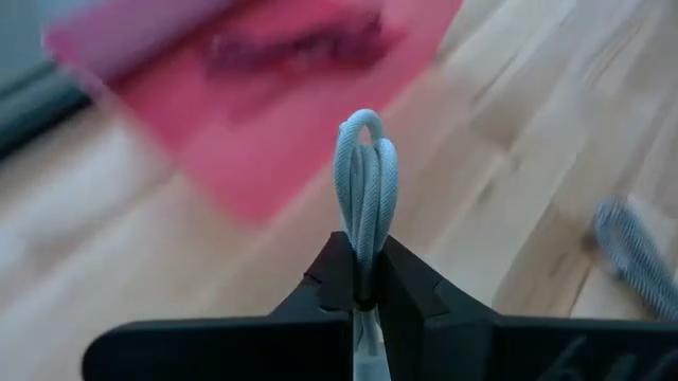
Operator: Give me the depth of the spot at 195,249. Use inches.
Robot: 8.4
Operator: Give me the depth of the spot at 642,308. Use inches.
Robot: 8.3
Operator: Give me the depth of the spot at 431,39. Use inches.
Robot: 12.3
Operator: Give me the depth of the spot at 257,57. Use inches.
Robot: 11.4
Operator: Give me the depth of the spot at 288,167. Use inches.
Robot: 9.6
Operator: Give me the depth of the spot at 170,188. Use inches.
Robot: 9.0
